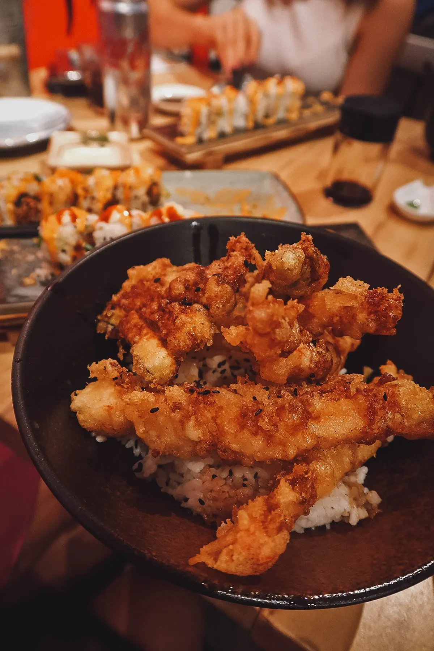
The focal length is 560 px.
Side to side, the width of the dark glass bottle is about 5.8 cm.
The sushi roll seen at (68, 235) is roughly 4.3 cm across.
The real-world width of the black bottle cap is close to 5.6 cm.
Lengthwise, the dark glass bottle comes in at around 12.1 cm.
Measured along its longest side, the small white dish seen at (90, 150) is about 8.4 cm.
